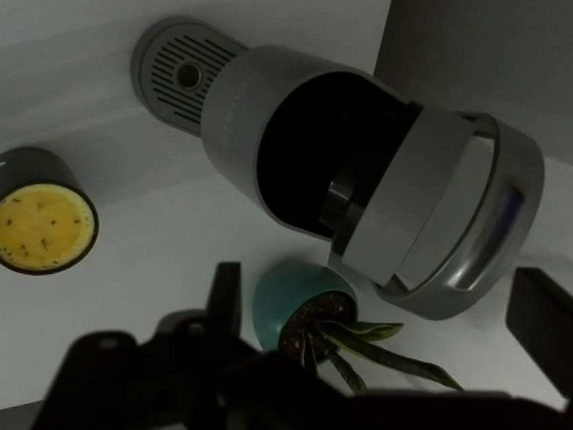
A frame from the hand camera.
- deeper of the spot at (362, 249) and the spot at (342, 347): the spot at (342, 347)
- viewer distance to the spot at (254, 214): 0.657m
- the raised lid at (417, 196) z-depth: 0.239m
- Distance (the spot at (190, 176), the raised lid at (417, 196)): 0.393m
